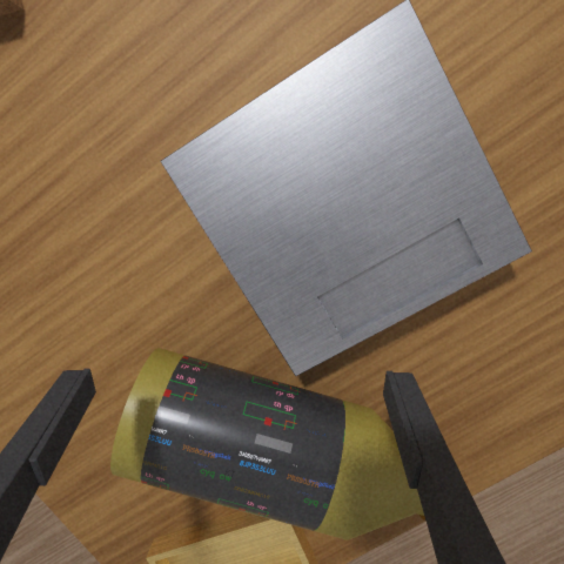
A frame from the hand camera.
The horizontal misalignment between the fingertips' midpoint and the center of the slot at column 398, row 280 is 0.070 m.
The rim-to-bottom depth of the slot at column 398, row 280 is 0.004 m.
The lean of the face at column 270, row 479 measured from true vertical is 82°.
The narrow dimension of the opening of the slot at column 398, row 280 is 0.026 m.
